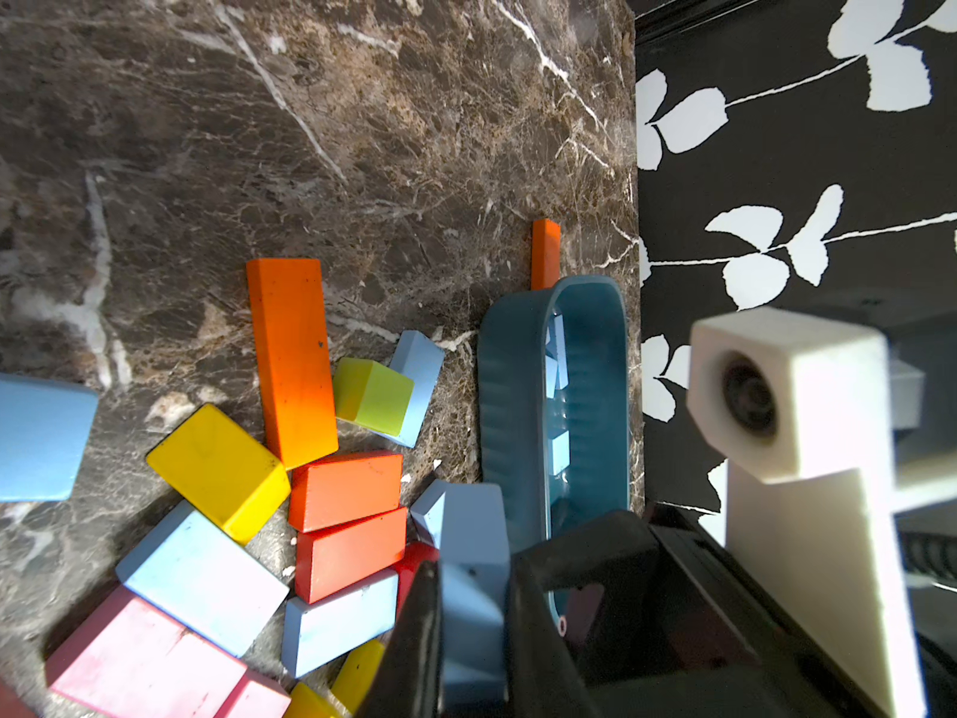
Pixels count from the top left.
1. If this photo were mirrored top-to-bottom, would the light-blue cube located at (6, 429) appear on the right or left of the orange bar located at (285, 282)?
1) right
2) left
2
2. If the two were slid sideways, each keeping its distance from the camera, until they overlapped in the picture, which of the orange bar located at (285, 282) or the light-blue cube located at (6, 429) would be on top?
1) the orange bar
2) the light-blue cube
2
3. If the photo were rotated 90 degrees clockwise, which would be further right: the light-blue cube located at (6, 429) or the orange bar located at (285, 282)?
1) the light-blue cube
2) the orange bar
2
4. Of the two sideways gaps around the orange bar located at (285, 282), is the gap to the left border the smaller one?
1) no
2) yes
2
